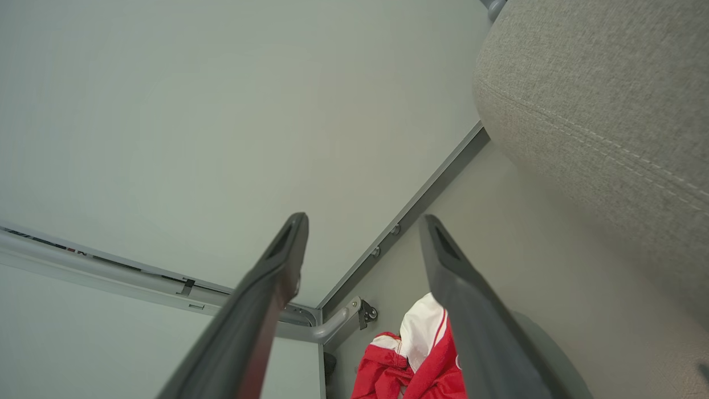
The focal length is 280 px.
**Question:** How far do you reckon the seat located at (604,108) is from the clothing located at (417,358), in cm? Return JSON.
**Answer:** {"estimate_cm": 42.5}

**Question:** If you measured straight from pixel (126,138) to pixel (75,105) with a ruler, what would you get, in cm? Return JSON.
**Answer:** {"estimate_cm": 9.7}

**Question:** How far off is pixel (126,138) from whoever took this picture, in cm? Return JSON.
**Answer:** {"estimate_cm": 54.7}

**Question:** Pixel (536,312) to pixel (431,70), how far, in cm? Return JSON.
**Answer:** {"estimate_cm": 49.2}

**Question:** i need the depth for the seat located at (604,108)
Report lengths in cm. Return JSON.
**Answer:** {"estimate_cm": 17.7}

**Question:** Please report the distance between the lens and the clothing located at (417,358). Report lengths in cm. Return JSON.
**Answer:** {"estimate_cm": 45.1}

